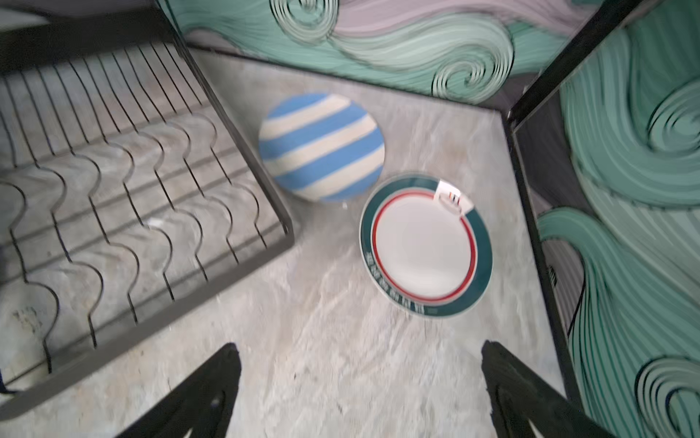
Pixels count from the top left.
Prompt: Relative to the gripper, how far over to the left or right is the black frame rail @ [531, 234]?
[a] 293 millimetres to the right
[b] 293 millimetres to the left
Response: a

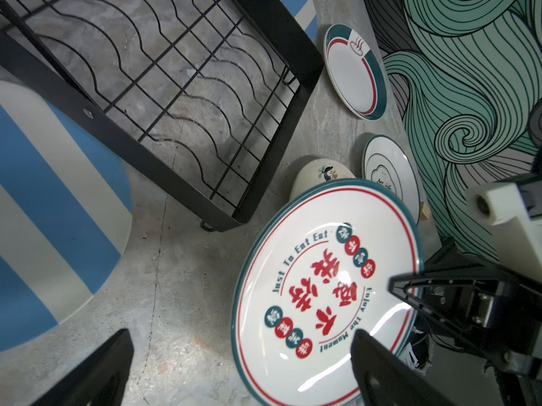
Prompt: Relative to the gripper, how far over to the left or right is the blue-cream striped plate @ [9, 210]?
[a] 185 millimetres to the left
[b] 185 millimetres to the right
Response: a

